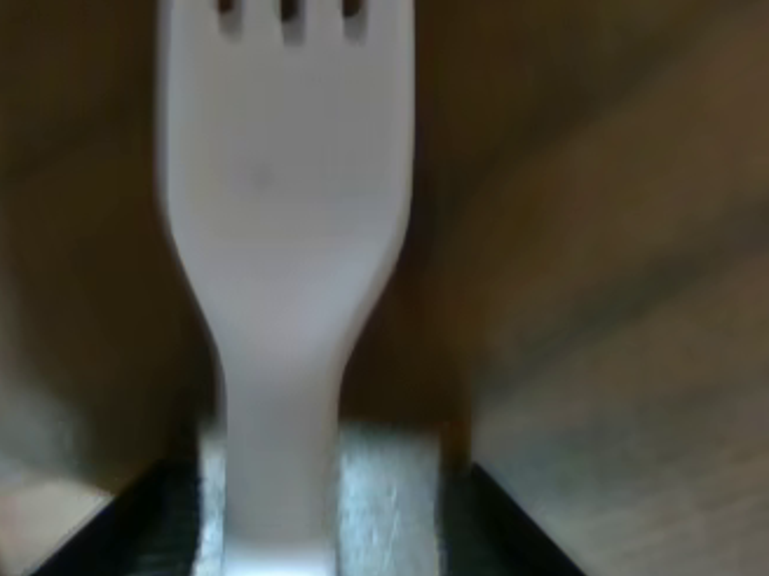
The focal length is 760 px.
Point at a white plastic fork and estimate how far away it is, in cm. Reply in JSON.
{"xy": [287, 94], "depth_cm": 7.7}
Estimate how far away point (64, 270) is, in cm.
8.8
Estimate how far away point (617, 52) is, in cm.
8.0
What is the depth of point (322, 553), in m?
0.09
